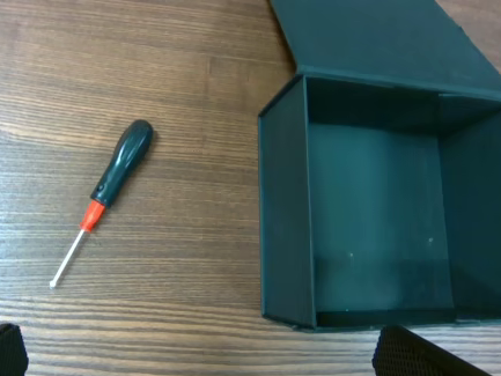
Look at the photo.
What distance along the pointing axis separates the jaws from the dark-handled screwdriver?
approx. 216 millimeters
lateral/vertical alignment correction for the lid
right: 163 millimeters, up: 60 millimeters
Determine if the end effector, advanced 600 millimeters along its pointing direction, would still be short of the lid.
nope
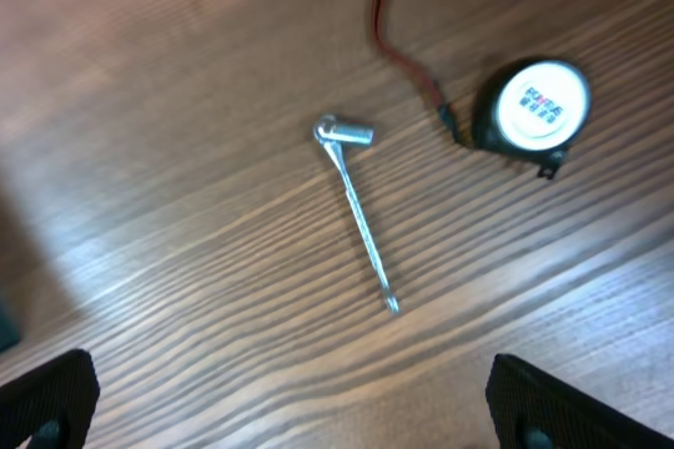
What distance along the pointing axis separates the jaws from the round black tape measure at (534, 97)?
approx. 151 millimeters
lateral/vertical alignment correction for the round black tape measure at (534, 97)
right: 127 millimeters, up: 43 millimeters
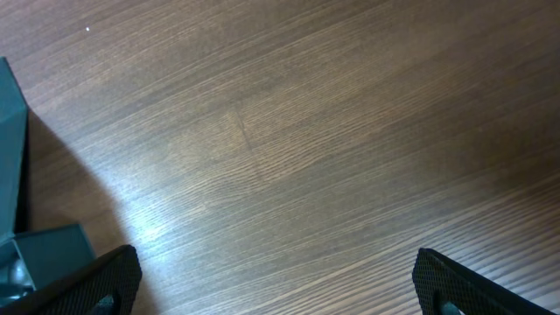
What distance along the pointing axis separates the jaws from the lid?
approx. 247 millimeters
